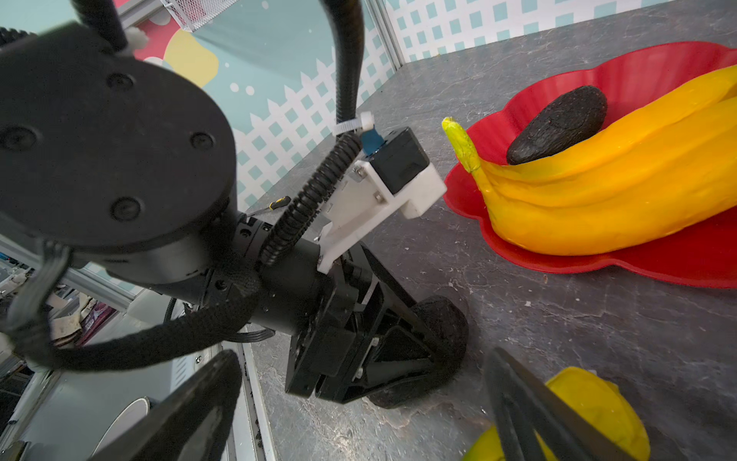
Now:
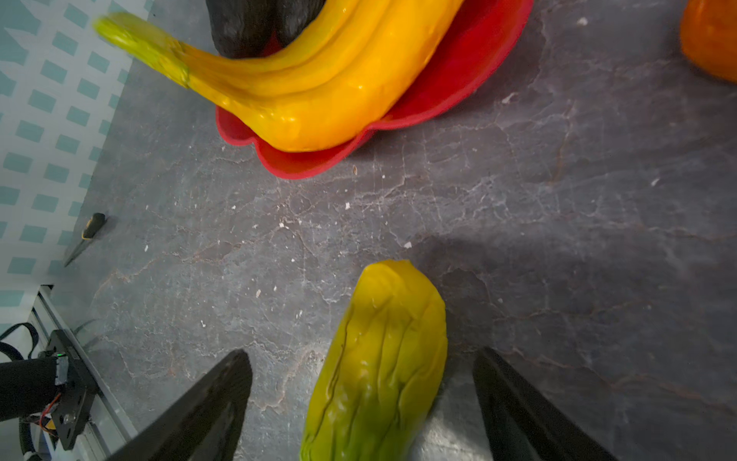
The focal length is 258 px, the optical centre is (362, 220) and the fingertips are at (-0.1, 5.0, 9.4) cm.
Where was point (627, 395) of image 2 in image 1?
out of view
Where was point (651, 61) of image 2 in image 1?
out of view
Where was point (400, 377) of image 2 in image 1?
out of view
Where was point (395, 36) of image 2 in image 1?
[650, 205]
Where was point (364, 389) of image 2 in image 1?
out of view
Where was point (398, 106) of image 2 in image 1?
[619, 253]
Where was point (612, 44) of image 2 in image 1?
out of view
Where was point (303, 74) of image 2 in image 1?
[538, 193]
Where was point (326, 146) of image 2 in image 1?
[537, 251]
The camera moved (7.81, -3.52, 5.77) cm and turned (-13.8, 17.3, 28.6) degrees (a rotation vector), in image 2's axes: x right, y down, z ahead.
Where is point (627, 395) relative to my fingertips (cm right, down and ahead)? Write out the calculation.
Match in image 1: out of view, so can't triangulate
Depth ≈ 9.8 cm
Right of the camera ≈ 10.1 cm
Down from the camera ≈ 6.2 cm
Offset = (right, down, depth) − fingertips = (10.1, 6.2, 9.8) − (-0.1, 5.0, 9.4) = (10.2, 1.2, 0.4) cm
If I closed now, would that point be between the fingertips? no
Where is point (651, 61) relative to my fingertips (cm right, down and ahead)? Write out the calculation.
Match in image 1: out of view, so can't triangulate
Depth ≈ 11.5 cm
Right of the camera ≈ 12.9 cm
Down from the camera ≈ -6.6 cm
Offset = (right, down, depth) − fingertips = (12.9, -6.6, 11.5) − (-0.1, 5.0, 9.4) = (13.0, -11.6, 2.1) cm
If I closed now, would that point be between the fingertips? no
